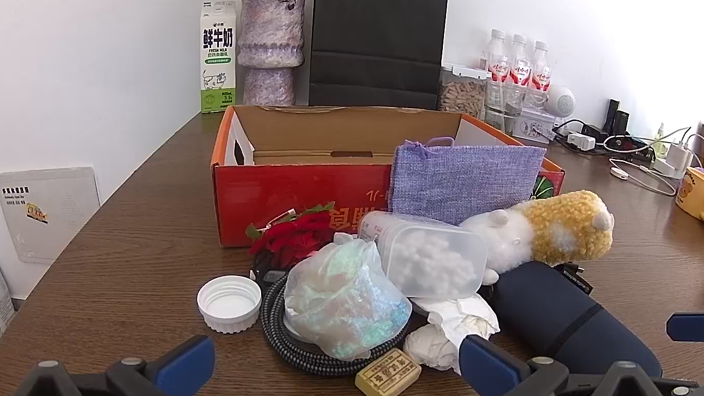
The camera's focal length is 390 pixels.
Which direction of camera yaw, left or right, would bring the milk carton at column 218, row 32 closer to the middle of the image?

Left.

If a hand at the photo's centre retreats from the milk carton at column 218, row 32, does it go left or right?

Right.

